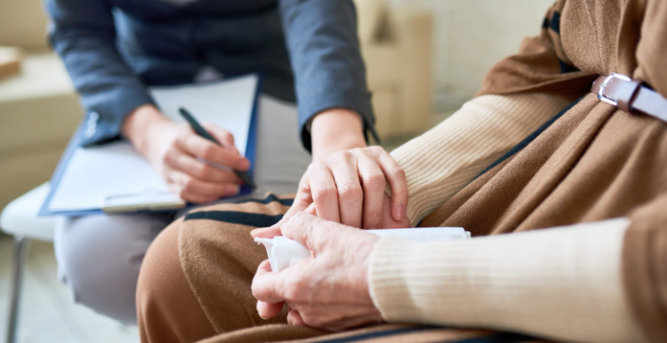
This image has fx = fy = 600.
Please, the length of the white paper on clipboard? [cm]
31.8
